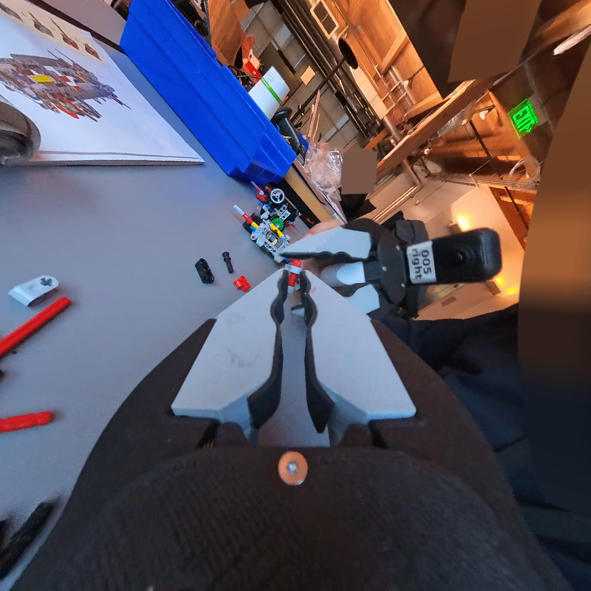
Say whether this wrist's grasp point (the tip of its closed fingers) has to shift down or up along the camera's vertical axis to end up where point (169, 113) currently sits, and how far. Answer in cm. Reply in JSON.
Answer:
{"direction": "up", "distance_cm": 27.6}

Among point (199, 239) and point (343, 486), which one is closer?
point (343, 486)

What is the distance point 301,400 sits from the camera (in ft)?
0.714

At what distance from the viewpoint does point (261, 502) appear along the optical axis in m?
0.045

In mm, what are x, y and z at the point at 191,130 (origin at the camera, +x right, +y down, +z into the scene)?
(-176, -280, 419)

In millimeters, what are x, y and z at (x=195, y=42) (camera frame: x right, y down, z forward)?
(-148, -374, 366)

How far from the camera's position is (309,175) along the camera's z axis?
33.83 inches

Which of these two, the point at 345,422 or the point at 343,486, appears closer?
the point at 343,486

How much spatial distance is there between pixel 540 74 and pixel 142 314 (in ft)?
15.745

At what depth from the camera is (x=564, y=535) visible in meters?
0.181

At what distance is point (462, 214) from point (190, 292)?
5.978 meters

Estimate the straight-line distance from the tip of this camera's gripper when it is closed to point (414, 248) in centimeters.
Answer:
16.6

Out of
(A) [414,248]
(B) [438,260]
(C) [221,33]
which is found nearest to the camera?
(B) [438,260]

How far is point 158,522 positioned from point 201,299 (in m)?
0.167

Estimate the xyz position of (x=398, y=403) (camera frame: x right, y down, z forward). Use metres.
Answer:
(0.027, 0.029, 0.066)

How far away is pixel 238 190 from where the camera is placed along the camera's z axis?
1.405 feet

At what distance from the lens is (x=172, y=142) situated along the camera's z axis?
12.80 inches

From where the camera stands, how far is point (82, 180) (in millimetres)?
177

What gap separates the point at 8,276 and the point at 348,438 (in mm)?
156

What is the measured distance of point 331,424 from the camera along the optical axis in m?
0.075

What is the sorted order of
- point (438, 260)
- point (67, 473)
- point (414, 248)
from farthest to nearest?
point (414, 248)
point (438, 260)
point (67, 473)

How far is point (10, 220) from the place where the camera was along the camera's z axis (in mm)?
125

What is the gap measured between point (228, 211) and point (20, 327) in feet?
0.901

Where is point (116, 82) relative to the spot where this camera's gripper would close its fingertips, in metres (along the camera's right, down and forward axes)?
(-0.221, -0.249, 0.154)

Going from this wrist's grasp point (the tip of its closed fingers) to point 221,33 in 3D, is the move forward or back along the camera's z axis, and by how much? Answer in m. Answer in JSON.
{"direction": "forward", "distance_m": 0.815}

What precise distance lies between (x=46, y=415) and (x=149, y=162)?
0.822ft

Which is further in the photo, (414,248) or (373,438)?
(414,248)
